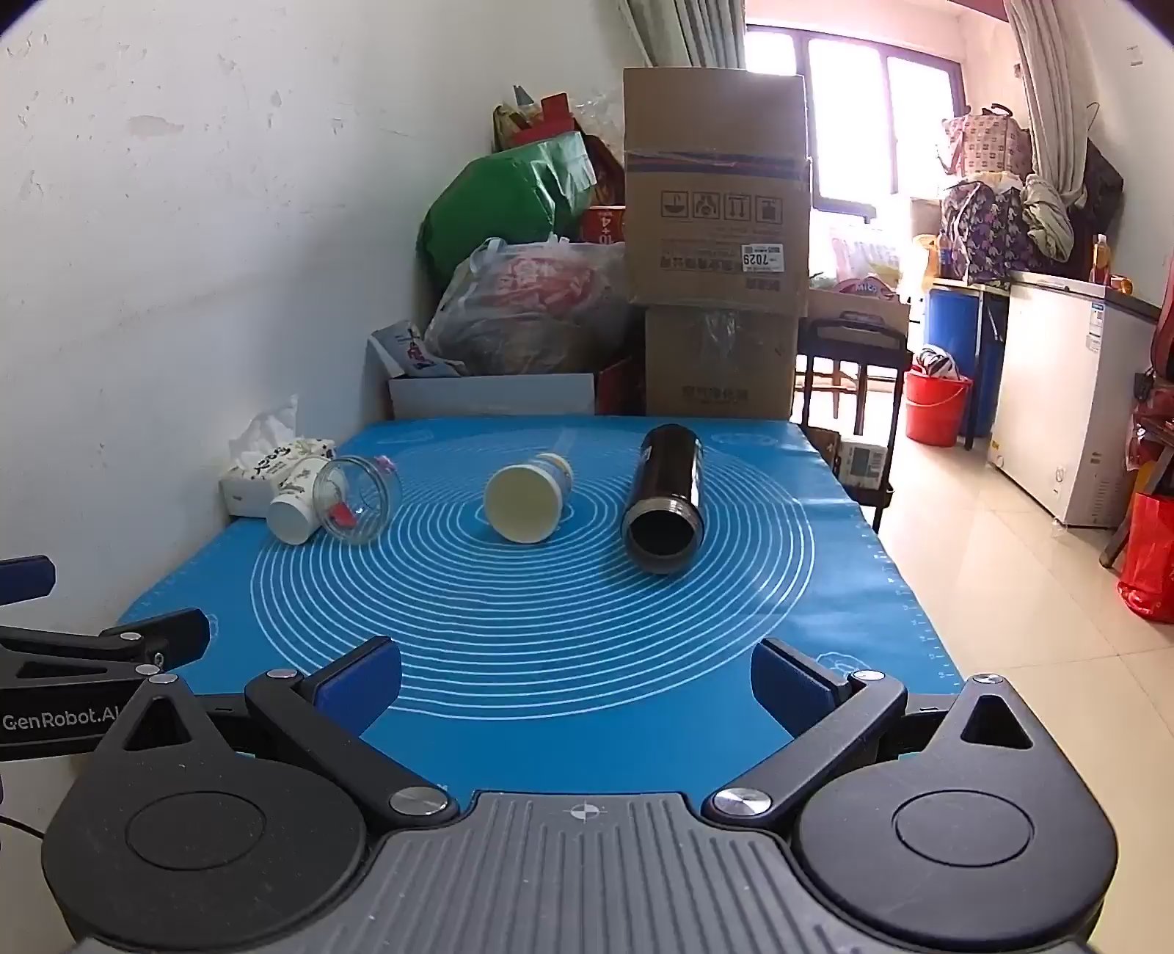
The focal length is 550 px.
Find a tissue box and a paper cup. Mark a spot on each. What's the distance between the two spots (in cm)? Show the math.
Tissue box: pixel (246, 488), depth ≈ 52.8 cm
Paper cup: pixel (527, 494), depth ≈ 46.6 cm
Difference across the image ≈ 33.1 cm
Depth difference = 52.8 - 46.6 = 6.2 cm
Distance = √(difference across the image² + depth difference²) = √(33.1² + 6.2²) = 33.7 cm
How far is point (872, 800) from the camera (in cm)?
5.4
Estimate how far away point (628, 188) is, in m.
0.666
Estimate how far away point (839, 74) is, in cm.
220.4
